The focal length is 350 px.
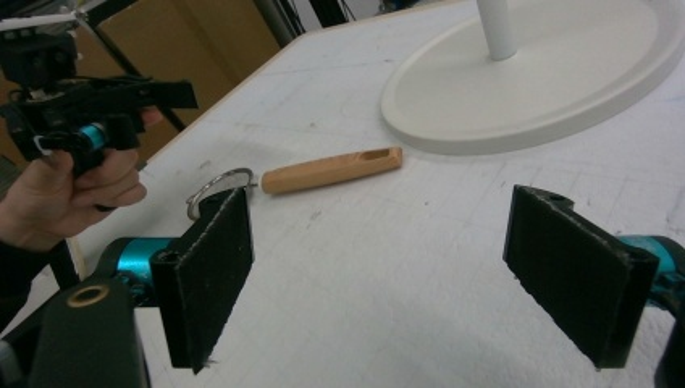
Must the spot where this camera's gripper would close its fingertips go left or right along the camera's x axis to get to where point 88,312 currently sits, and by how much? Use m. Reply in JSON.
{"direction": "left", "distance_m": 0.048}

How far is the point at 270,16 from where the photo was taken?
1.89m

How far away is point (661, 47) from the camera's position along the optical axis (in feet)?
0.65

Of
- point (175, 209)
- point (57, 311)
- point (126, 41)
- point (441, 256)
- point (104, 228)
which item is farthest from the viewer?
point (126, 41)

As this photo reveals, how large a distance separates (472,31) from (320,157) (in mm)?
187

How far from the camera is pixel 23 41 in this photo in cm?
25.9

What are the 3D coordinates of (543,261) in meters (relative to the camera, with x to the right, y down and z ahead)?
(0.050, 0.017, 0.086)

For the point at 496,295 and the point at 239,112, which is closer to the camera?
the point at 496,295

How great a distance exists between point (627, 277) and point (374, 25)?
53.1 centimetres

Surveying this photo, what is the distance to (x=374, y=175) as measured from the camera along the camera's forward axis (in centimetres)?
25.9

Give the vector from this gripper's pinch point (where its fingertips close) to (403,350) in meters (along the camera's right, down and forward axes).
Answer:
(0.019, 0.064, 0.045)

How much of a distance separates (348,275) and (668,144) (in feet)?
0.57

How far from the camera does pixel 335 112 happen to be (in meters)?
0.37

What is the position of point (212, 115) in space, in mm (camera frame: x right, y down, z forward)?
(-214, -128, 578)

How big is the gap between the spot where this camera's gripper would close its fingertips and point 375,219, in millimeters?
114

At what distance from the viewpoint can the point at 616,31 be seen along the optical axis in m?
0.23

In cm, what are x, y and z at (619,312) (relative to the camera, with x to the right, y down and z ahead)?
(5.2, 2.2, 6.5)

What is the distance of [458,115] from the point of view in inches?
9.59

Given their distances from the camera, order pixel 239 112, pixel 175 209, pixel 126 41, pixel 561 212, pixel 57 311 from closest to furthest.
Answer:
pixel 57 311 < pixel 561 212 < pixel 175 209 < pixel 239 112 < pixel 126 41

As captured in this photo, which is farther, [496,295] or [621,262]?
[496,295]

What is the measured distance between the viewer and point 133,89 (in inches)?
11.53

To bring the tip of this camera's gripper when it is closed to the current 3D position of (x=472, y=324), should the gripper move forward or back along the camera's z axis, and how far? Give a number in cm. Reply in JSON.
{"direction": "forward", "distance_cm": 3.9}

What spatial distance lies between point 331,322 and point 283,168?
141 mm

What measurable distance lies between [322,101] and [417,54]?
11.9cm

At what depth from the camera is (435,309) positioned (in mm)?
164

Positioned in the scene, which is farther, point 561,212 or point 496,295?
point 496,295

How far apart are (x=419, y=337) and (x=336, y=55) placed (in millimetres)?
435
